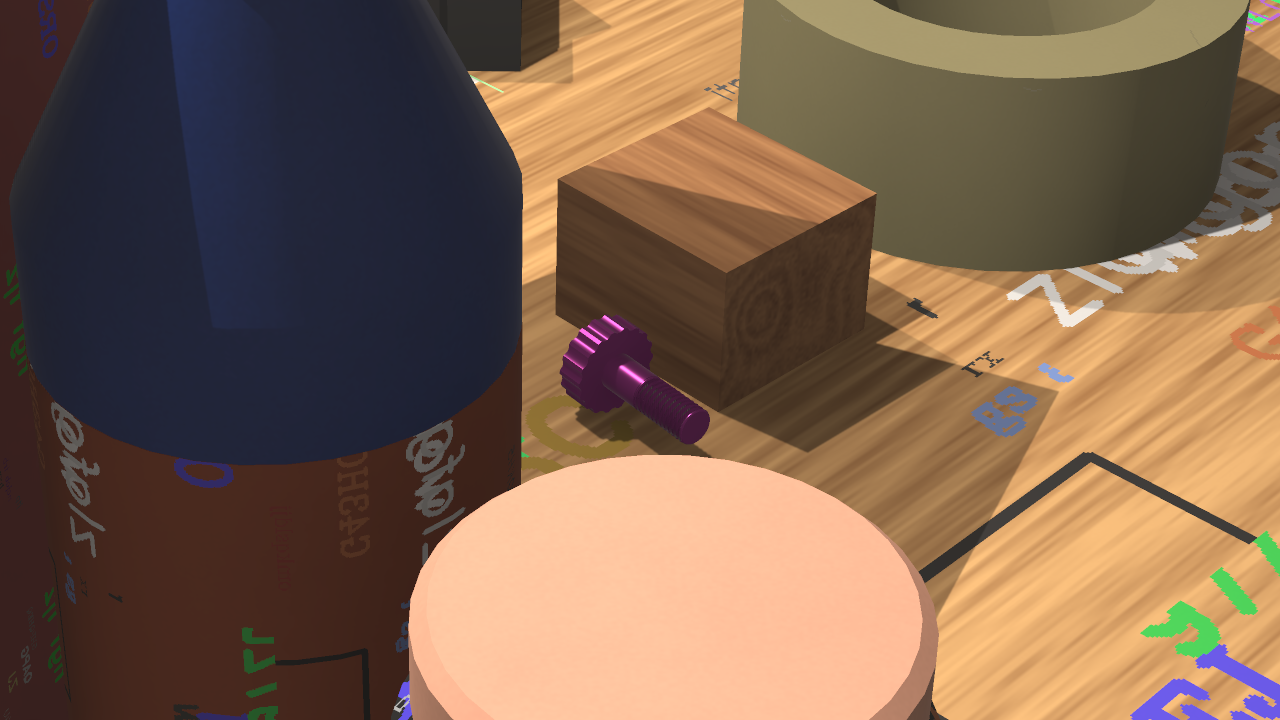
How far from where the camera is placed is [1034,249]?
59.5 centimetres

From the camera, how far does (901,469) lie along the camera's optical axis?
53.7 centimetres

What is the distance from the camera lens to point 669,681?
0.294m

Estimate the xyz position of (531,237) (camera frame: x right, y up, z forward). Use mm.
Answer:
(-24, 27, 603)

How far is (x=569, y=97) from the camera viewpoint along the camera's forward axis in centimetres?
65.5

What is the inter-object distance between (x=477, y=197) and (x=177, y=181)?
3.8 cm

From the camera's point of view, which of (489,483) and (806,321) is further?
(806,321)

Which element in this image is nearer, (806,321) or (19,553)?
(19,553)

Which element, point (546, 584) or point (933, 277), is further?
point (933, 277)

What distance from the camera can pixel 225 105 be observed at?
0.317 meters

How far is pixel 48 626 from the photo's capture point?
42.0cm

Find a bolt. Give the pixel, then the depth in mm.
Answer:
(627, 376), 538 mm

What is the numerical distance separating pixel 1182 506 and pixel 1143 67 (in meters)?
0.101

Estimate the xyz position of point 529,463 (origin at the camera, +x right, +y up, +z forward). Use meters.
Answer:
(-0.022, -0.020, 0.535)

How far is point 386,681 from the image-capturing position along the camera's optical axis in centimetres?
35.8

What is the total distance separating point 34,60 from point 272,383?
0.078m

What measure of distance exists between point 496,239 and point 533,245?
263 millimetres

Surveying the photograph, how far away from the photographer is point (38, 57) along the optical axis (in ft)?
1.237
